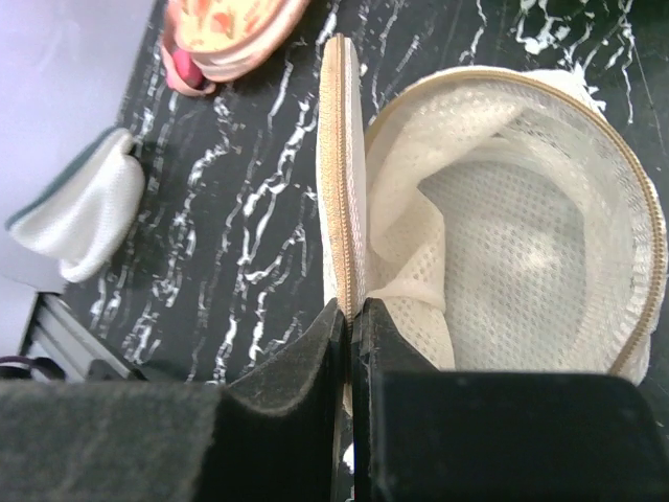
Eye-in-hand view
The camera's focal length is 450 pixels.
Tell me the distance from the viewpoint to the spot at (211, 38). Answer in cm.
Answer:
approx. 44.4 centimeters
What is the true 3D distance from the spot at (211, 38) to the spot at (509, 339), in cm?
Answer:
approx. 39.1 centimeters
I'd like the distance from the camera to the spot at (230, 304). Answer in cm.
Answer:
approx. 39.0 centimeters
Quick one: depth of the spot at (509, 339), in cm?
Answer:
approx. 21.9 centimeters
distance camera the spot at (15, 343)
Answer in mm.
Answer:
approx. 674 millimeters
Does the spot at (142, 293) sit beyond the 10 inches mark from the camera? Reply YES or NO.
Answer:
YES
